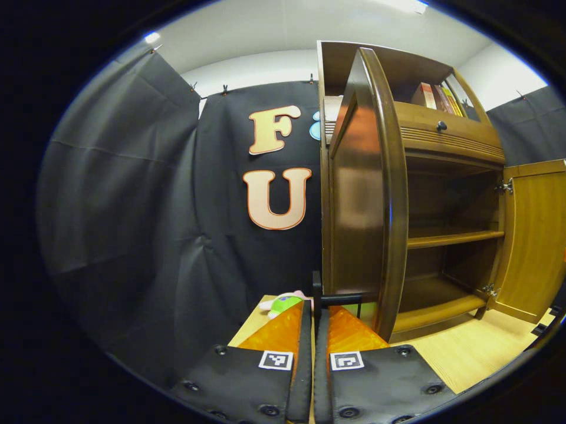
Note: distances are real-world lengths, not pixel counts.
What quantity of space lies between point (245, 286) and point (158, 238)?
1.916 ft

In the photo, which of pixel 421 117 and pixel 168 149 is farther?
pixel 168 149

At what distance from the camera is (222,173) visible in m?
1.005

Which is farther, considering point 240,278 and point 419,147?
point 240,278

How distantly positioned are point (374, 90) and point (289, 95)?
105.6cm

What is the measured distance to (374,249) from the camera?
0.118 meters

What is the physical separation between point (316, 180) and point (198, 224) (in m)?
0.661

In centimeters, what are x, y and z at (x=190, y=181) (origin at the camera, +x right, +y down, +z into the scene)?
(-50.8, -18.9, 93.1)

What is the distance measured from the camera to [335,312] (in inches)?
4.20

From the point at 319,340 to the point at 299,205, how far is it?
0.842 meters

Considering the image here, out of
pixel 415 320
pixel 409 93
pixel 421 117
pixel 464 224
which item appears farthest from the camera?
pixel 409 93

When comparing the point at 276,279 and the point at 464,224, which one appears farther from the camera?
the point at 276,279

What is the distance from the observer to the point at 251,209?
0.974 m

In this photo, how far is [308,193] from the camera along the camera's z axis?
2.940 ft

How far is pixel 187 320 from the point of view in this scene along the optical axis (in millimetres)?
704

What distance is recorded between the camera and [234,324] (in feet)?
3.065

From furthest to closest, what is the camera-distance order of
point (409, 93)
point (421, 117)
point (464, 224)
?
point (409, 93) → point (464, 224) → point (421, 117)

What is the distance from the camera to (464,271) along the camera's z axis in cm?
46.6

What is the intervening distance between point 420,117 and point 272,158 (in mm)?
723

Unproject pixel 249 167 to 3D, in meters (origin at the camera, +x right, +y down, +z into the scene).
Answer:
(-0.185, -0.266, 0.969)

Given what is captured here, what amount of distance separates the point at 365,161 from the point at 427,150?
34.8cm

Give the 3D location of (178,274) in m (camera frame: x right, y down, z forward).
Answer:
(-0.521, 0.333, 0.768)

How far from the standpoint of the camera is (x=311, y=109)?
87.3 centimetres
